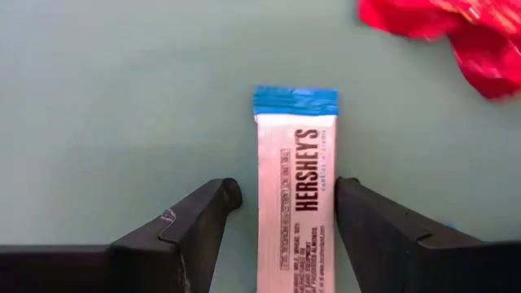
Q: what's the forward distance to the red wrapper from the fingertips along the tool axis
Answer in a sentence.
A: The fingertips would come level with the red wrapper after a forward move of 0.016 metres.
Q: Which direction and how far sideways to align the fingertips with the red wrapper? Answer in a sentence.
A: To line the gripper up with the red wrapper, it needs to move 0.075 metres right.
Q: Looking at the wrist camera feed, what's the up/down separation between the red wrapper and the gripper's pointing line? Answer in a sentence.
A: Relative to where the jaws point in the wrist view, the red wrapper is 0.065 metres up.
